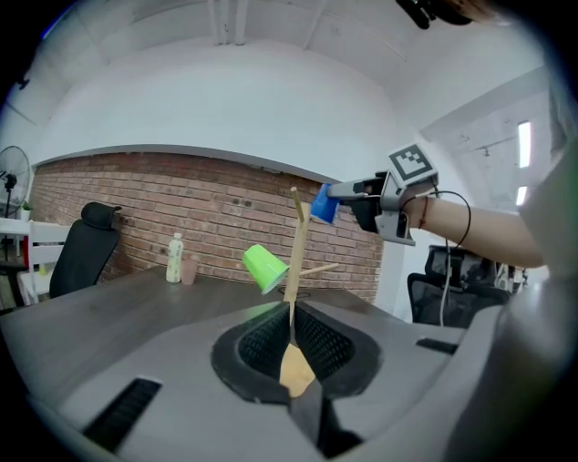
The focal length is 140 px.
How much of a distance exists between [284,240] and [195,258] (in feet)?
1.735

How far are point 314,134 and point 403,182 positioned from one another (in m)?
0.781

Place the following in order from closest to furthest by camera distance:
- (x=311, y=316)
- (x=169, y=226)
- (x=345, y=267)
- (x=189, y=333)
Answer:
(x=189, y=333) < (x=311, y=316) < (x=169, y=226) < (x=345, y=267)

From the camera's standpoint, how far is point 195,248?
2.247ft

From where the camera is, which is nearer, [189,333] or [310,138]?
[189,333]

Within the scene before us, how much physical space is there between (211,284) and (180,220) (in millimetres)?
419

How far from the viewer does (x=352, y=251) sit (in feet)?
2.989

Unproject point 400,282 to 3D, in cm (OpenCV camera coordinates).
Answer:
(78.7, 36.7, 77.5)

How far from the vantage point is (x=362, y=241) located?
937 millimetres

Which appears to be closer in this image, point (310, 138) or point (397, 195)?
point (397, 195)

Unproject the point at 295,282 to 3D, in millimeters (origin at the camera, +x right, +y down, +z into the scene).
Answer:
(12, 90, 228)

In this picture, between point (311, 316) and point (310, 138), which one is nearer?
point (311, 316)

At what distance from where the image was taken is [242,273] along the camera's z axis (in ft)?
2.421

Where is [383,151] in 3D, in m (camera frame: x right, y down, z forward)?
(0.743, -0.628, 0.867)

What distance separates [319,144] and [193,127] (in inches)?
29.36

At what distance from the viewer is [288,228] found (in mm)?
814

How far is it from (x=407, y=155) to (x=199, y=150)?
0.886m

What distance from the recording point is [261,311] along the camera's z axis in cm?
8.5

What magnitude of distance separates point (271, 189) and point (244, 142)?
1.004 ft

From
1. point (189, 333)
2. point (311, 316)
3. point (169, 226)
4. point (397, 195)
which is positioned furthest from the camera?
point (169, 226)

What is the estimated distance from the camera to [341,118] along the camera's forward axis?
2.593 feet

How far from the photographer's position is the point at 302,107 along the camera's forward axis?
0.726 meters

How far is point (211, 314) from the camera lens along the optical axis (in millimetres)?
364
